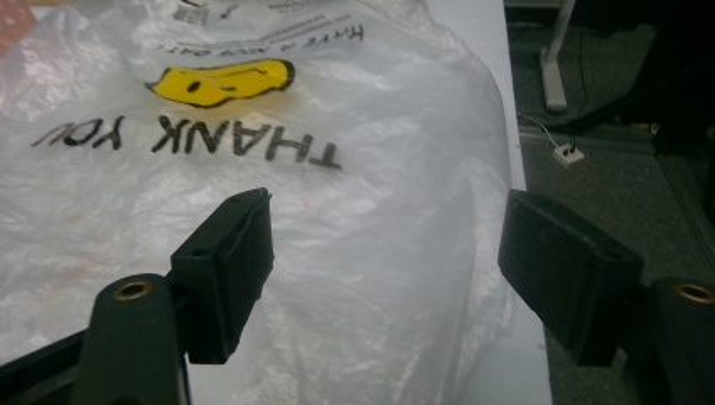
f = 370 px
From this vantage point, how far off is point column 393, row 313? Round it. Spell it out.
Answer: fifteen centimetres
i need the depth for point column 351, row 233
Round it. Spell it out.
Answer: eighteen centimetres
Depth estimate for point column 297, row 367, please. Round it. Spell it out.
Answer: fourteen centimetres
